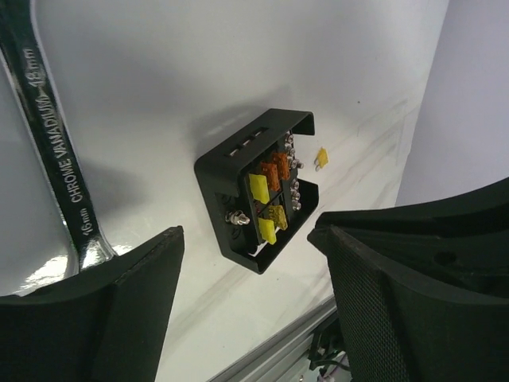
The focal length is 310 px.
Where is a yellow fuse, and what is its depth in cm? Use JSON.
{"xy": [258, 186], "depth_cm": 18.9}
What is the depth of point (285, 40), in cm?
22.2
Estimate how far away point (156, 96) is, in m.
0.15
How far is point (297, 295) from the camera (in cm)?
36.2
